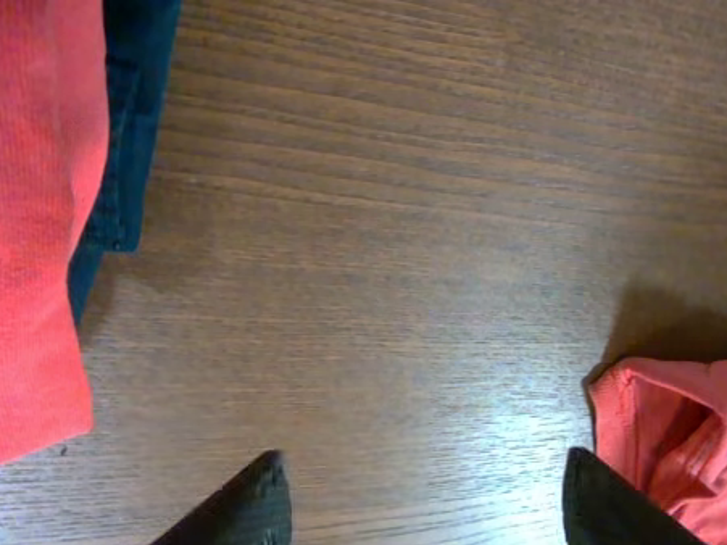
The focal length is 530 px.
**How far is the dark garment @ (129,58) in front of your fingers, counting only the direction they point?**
approximately 3 in

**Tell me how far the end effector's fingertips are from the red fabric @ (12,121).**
approximately 4 in

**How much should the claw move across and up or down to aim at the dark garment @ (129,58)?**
left: 3 in / up: 3 in

